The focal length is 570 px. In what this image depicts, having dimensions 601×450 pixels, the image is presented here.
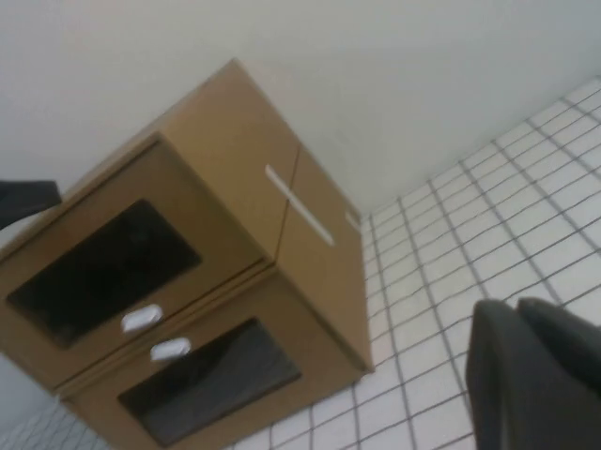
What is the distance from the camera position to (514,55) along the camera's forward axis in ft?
2.302

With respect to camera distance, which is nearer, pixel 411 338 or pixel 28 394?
pixel 411 338

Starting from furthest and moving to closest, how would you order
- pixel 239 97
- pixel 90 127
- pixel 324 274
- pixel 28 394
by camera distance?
1. pixel 28 394
2. pixel 90 127
3. pixel 239 97
4. pixel 324 274

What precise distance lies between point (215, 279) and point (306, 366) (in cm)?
11.7

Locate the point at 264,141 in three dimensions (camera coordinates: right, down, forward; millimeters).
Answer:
(-32, -101, 631)

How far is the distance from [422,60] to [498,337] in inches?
26.39

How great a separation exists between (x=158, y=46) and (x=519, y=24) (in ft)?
1.450

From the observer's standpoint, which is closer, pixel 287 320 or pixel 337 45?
pixel 287 320

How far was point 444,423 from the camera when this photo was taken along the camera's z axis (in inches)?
16.44

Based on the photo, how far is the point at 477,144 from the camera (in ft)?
2.483

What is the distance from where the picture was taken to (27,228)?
1.537 feet

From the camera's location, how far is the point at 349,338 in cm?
50.8

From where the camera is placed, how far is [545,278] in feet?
1.547

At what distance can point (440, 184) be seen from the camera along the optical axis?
0.742 metres

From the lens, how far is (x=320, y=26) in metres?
0.699

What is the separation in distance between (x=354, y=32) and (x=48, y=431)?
0.748 meters

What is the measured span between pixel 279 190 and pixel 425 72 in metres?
0.278

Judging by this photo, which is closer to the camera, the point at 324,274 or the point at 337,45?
the point at 324,274

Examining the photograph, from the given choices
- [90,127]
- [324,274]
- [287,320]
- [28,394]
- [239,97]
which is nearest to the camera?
[287,320]

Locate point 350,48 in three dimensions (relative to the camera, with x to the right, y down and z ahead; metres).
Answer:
(0.072, -0.228, 0.708)

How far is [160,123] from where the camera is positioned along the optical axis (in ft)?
1.599

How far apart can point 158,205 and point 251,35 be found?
1.140 ft

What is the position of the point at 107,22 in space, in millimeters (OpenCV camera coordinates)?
(-229, -259, 707)
